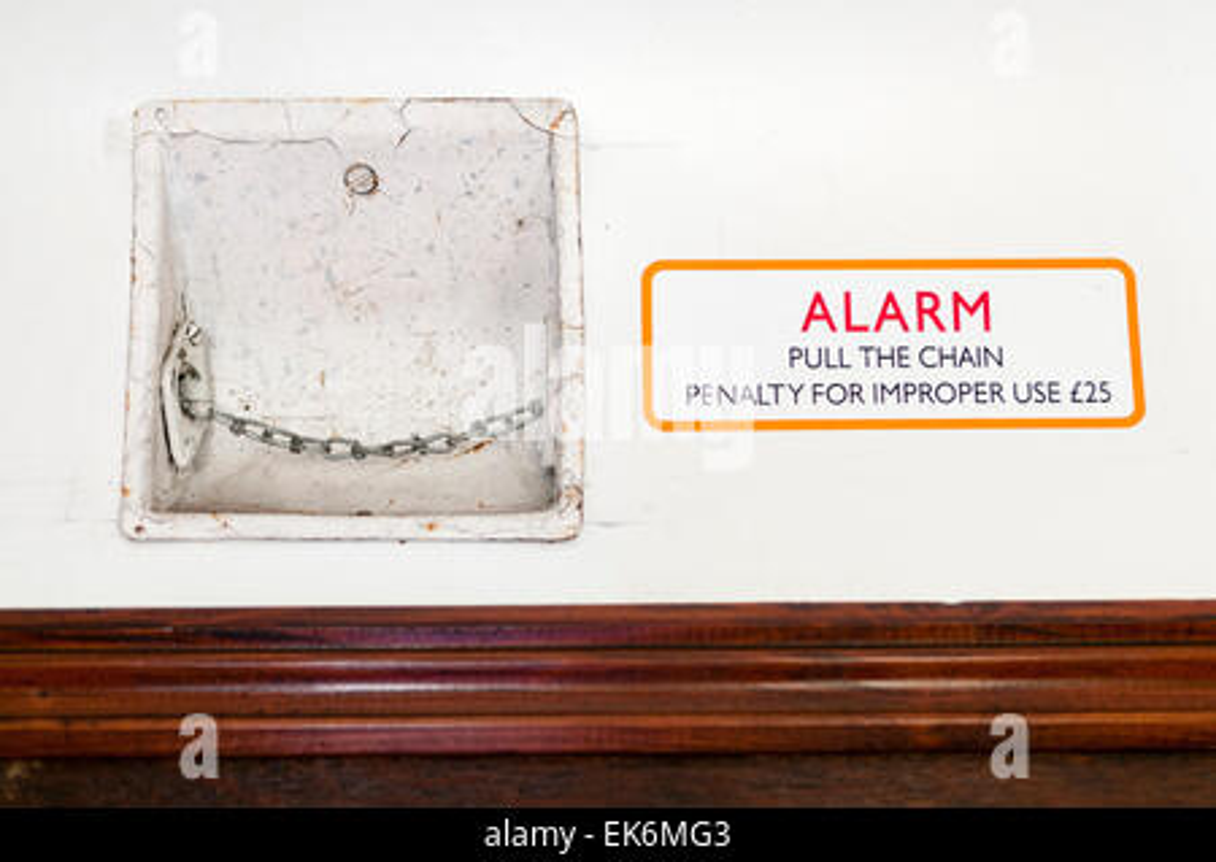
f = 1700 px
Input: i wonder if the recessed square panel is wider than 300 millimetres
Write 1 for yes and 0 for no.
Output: 0
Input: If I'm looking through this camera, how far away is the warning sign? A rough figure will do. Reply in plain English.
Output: Estimated at 593 millimetres.
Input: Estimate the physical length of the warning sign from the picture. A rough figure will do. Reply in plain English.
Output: 172 millimetres, roughly.
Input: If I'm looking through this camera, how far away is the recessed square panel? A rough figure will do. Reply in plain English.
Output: Approximately 622 millimetres.
